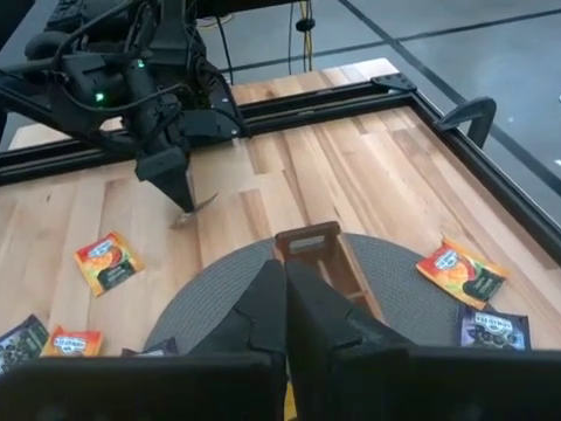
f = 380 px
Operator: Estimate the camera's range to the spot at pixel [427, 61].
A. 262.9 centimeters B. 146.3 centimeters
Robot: A
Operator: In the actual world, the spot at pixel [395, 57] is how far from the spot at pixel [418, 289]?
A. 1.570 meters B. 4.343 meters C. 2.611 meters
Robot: C
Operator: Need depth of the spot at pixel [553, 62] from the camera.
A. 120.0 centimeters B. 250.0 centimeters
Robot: B
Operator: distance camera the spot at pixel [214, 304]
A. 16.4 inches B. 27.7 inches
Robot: A
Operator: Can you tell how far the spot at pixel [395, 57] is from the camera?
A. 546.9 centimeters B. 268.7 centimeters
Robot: B
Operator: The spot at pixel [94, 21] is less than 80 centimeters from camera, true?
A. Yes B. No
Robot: A
